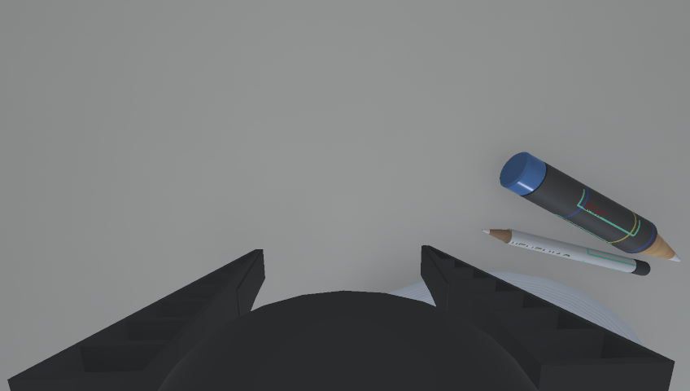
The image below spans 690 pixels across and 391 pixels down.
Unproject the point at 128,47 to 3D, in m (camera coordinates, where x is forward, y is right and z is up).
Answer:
(0.141, -0.094, 0.064)

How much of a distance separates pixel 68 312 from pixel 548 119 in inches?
10.06

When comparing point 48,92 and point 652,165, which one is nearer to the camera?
point 48,92

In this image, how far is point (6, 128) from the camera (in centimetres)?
14.5

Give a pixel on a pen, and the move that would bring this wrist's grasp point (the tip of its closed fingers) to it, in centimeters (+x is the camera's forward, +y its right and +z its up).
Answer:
(570,251), offset (1.1, 11.4, 0.3)

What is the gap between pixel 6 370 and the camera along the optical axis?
0.17 metres

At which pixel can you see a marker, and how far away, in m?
(583, 206), 0.146 m

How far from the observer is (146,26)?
0.14 metres

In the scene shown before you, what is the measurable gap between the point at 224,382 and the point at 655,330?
245 mm

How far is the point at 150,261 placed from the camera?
0.16 metres

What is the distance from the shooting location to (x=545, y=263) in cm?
17.1

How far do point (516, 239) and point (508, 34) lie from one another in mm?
96

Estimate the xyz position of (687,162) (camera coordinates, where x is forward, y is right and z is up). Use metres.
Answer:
(0.165, 0.174, 0.017)

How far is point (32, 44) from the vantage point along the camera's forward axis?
0.14 meters

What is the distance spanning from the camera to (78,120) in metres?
0.15

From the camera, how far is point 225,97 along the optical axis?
14.7cm

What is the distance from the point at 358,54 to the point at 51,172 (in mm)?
151
